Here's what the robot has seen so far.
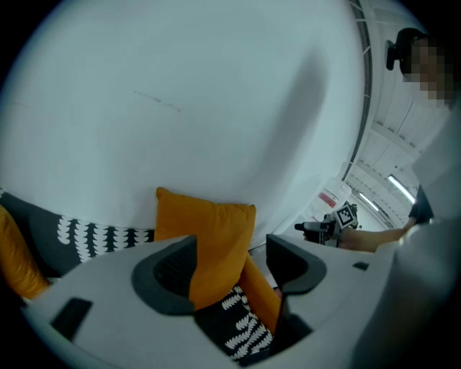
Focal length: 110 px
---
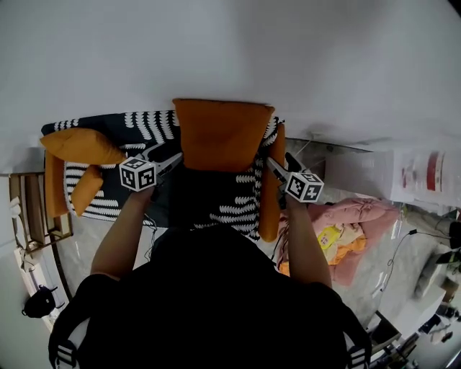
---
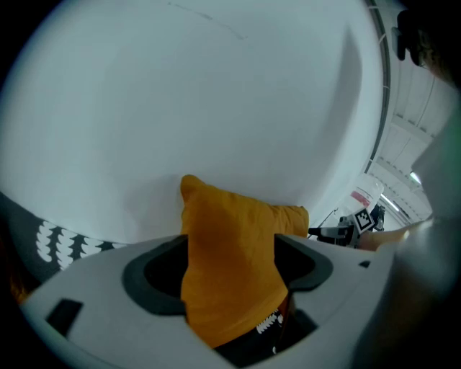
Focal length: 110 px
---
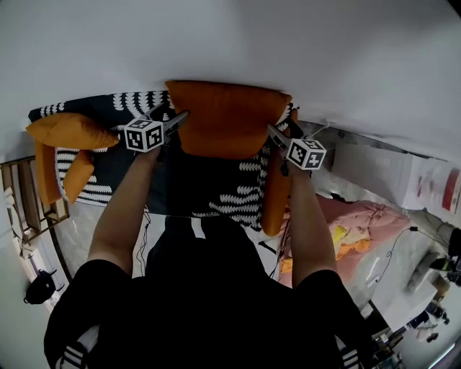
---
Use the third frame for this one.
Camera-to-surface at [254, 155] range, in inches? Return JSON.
{"value_in": 6.2}
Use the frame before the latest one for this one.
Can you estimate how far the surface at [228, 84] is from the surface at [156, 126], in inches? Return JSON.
{"value_in": 3.4}
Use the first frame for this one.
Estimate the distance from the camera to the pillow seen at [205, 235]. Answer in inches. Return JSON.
{"value_in": 10.8}
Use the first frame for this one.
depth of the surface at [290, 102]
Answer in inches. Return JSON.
{"value_in": 10.8}
